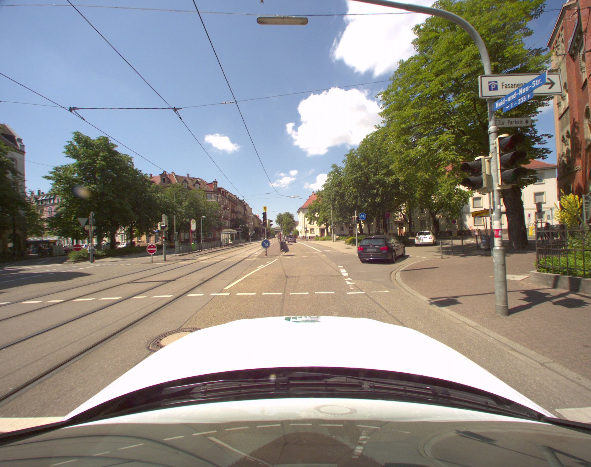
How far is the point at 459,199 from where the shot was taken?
33.4 metres

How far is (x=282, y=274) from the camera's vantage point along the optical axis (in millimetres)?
8845

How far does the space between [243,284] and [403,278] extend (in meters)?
5.32

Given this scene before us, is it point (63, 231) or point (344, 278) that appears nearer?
point (344, 278)

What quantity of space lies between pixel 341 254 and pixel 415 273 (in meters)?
9.15

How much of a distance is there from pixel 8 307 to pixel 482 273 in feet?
43.3

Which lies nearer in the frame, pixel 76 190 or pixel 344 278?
pixel 344 278

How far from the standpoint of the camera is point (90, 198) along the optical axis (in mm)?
23259

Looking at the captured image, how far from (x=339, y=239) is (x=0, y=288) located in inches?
1558

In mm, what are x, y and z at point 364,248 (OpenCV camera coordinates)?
(3114, 785, 10687)

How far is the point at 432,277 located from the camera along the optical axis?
7.24 m

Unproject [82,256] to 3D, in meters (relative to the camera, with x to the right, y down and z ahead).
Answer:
(-19.66, 2.18, 20.02)

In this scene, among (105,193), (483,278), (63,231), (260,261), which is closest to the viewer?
(483,278)

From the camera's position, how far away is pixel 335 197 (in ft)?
84.7

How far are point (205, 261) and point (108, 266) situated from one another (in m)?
6.27

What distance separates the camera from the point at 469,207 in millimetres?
37497

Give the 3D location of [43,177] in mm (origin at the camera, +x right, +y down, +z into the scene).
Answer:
(-23716, -4953, 20496)

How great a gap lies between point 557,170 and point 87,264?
129 feet

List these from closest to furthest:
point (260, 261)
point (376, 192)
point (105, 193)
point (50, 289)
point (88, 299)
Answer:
point (88, 299) < point (50, 289) < point (260, 261) < point (376, 192) < point (105, 193)

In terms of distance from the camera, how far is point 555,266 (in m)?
5.04

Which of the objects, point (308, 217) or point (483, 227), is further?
point (308, 217)

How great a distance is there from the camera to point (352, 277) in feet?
25.8

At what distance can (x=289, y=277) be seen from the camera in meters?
8.04
